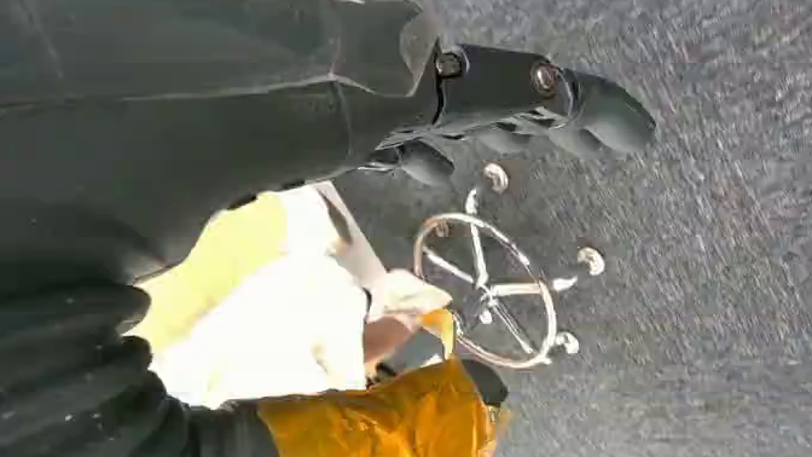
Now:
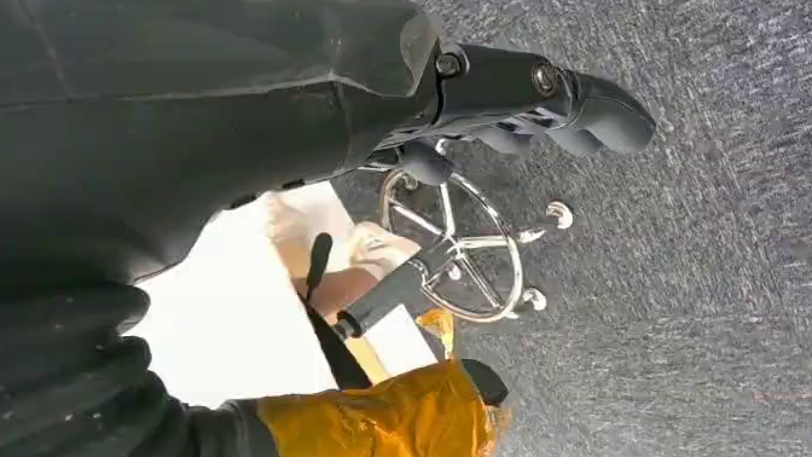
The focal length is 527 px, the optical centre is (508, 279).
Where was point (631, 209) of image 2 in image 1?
[663, 255]
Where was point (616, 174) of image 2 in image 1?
[648, 222]
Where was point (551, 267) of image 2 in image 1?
[584, 312]
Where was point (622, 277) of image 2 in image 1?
[656, 321]
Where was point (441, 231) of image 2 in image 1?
[473, 279]
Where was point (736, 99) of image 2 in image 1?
[766, 149]
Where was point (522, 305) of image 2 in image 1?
[556, 349]
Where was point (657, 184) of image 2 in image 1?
[689, 231]
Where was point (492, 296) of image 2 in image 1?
[525, 341]
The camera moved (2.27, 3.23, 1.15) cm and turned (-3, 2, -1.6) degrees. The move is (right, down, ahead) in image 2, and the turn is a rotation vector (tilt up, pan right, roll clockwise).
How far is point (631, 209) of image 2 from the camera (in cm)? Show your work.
Match in image 1: (663, 255)
Lens distortion: small
Without the rotation = (663, 255) rotated by (3, -2, 1.6) degrees = (645, 232)
Disparity in y = 232 - 209 = 23 px
Pixels from centre = 232 - 279 = -47 px
Depth = (focal length · move down - pixels from centre · move ahead) / disparity = (527 · 3.23 - (-47) · 1.15) / 23 = (1702.21 - (-54.05)) / 23 = 1756.26 / 23 = 76.4 cm
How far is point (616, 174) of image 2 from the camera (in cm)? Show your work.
Match in image 1: (648, 222)
Lens distortion: small
Without the rotation = (648, 222) rotated by (3, -2, 1.6) degrees = (631, 198)
Disparity in y = 198 - 174 = 24 px
Pixels from centre = 198 - 279 = -81 px
Depth = (focal length · move down - pixels from centre · move ahead) / disparity = (527 · 3.23 - (-81) · 1.15) / 24 = (1702.21 - (-93.15)) / 24 = 1795.36 / 24 = 74.8 cm
